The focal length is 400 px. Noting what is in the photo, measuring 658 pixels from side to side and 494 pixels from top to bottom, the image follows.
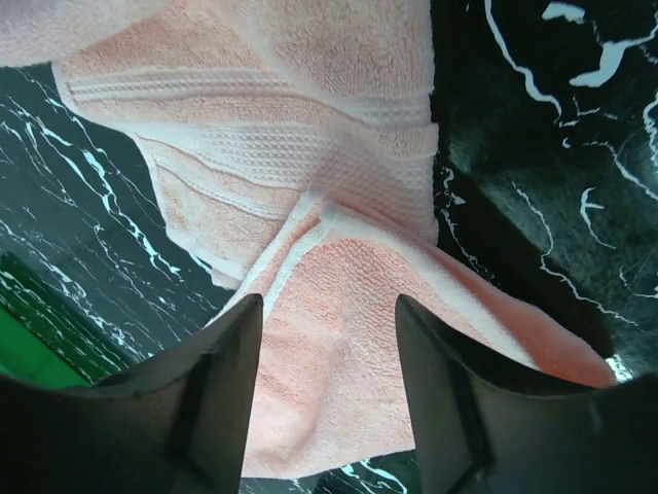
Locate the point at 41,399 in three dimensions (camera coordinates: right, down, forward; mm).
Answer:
(-30, 15, 40)

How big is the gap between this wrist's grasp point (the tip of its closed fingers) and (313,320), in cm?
7.9

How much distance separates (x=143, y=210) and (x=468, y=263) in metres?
0.227

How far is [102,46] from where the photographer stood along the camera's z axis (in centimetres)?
17.2

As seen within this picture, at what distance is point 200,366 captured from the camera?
0.082m

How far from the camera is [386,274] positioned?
0.587 ft

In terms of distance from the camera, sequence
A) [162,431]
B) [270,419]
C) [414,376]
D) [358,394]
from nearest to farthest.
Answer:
[162,431], [414,376], [358,394], [270,419]

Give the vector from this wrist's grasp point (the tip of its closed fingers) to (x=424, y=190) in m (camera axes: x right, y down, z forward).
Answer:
(0.037, -0.043, 0.008)

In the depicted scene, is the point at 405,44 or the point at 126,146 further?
the point at 126,146

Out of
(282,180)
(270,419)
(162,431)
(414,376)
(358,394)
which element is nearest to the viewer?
(162,431)

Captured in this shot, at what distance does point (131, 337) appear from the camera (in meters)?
0.451

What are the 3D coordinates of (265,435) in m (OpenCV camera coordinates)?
(-0.067, 0.184, 0.400)

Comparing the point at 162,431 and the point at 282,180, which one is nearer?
the point at 162,431

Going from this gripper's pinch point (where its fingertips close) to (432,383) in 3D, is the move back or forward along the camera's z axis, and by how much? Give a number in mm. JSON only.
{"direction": "back", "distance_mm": 53}

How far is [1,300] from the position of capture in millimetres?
623

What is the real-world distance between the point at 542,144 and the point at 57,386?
0.753 meters

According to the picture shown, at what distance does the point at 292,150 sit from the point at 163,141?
0.085m

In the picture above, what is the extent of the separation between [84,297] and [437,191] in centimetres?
43.0

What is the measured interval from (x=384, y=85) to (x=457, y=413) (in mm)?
107

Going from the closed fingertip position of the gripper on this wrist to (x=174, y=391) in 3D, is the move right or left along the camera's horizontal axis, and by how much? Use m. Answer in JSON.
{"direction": "left", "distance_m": 0.025}

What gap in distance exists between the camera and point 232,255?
250mm

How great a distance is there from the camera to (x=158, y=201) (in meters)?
0.263

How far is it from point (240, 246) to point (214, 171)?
0.158ft

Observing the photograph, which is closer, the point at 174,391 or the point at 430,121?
the point at 174,391

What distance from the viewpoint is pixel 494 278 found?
0.607 feet

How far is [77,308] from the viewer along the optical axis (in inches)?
18.83

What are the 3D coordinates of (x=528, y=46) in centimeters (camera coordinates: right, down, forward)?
(6.3, -6.6, 12.8)
